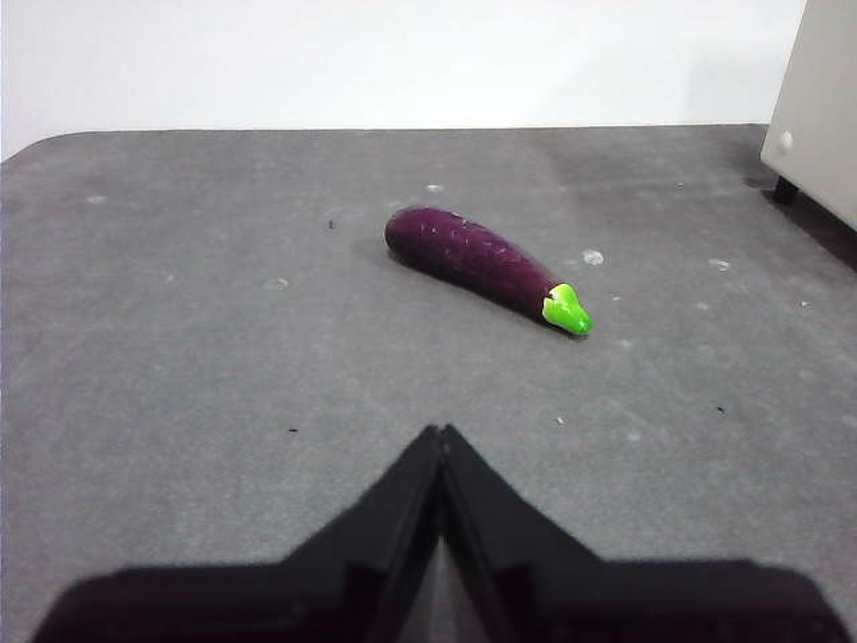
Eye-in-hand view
Prompt: Estimate the eggplant at (447, 247)'s real width, not how big it looks in the image.
Response: That'd be about 39 millimeters.

Prompt: How far back from the lens is the eggplant at (447, 247)?
Response: The camera is 410 millimeters from the eggplant at (447, 247).

